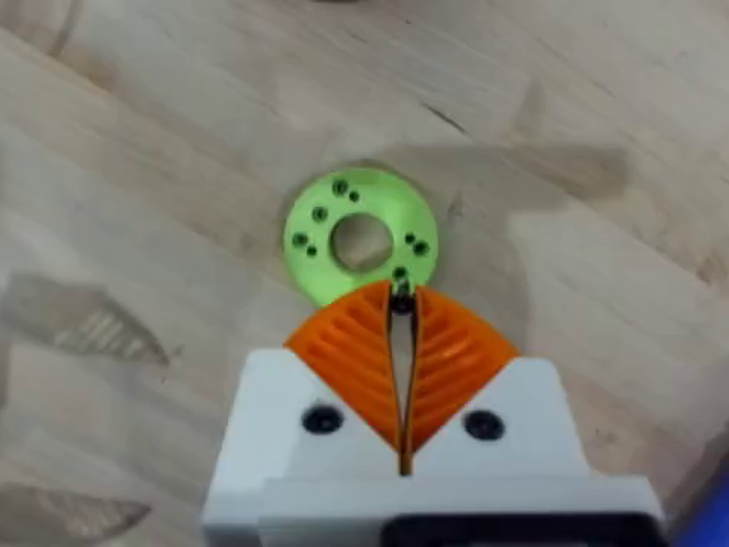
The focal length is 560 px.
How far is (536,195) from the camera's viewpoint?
330 mm

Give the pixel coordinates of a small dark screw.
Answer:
(403, 294)

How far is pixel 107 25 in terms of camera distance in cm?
31.7

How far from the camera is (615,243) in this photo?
33.4 cm

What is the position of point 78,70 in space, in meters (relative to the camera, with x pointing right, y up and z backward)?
(-0.163, 0.116, -0.322)

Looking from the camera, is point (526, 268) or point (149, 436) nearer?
point (526, 268)

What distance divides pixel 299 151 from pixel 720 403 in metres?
0.312

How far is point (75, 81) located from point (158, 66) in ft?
0.161

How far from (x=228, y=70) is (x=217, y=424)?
0.218m

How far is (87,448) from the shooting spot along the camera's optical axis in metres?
0.366

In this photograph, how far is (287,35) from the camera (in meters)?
0.316

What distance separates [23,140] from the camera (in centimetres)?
33.0

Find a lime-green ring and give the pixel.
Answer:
[359,240]

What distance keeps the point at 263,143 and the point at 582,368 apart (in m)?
0.242

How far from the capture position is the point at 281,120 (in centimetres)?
32.5

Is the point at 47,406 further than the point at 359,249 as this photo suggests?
Yes

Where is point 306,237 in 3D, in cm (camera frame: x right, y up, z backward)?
(-3.4, 2.1, -32.4)

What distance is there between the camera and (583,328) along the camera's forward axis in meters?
0.345
